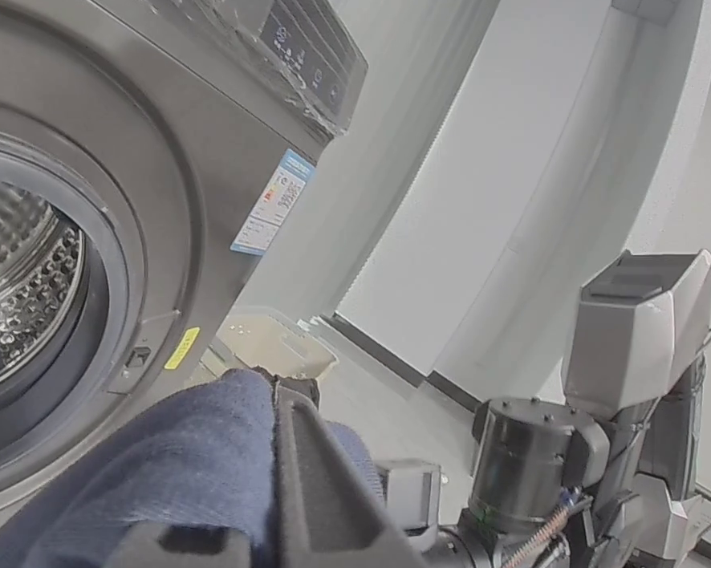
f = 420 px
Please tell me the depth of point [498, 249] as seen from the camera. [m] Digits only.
2.52
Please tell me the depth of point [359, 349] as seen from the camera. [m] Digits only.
2.67
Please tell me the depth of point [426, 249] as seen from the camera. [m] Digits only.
2.58
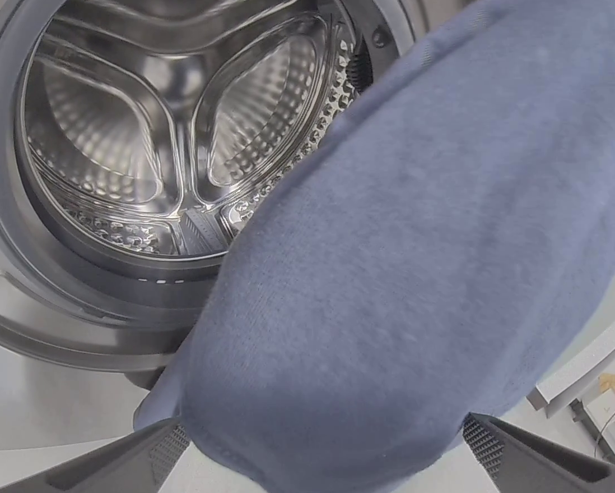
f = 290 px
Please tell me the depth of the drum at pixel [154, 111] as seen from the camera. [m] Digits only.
0.38
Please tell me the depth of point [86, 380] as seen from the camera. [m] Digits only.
0.23
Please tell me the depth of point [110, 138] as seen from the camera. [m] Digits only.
0.37
